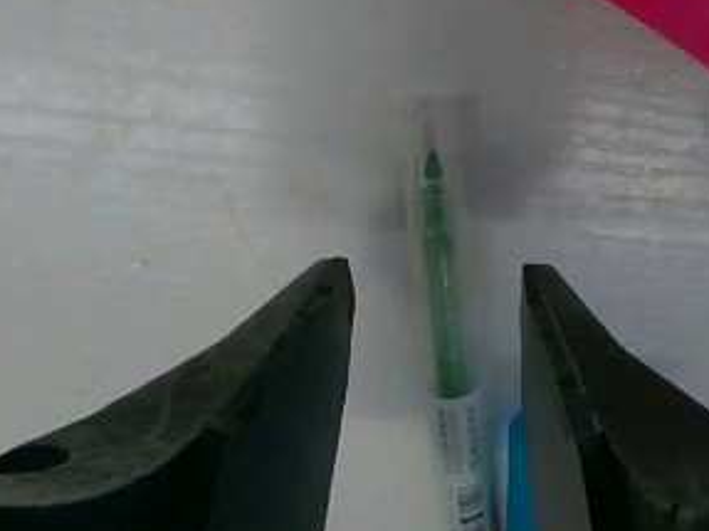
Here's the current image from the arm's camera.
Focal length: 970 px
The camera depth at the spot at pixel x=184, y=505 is eight centimetres.
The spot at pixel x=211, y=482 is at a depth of eight centimetres.
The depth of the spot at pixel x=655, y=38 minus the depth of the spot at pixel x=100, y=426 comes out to five centimetres.
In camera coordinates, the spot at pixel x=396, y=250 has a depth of sixteen centimetres.
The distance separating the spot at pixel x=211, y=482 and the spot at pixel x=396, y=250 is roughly eight centimetres.
